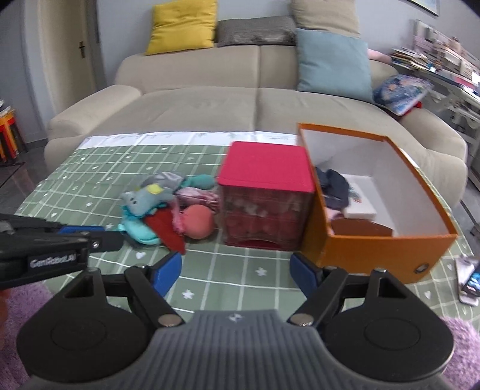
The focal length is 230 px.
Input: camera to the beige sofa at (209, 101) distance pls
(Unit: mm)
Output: 870 mm
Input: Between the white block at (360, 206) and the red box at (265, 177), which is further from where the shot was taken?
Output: The white block
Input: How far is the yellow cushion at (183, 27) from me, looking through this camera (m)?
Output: 1.04 m
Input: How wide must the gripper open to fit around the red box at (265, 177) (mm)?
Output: 115 mm
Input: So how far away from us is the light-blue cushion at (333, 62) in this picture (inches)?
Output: 37 in
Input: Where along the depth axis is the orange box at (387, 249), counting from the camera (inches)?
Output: 8 in
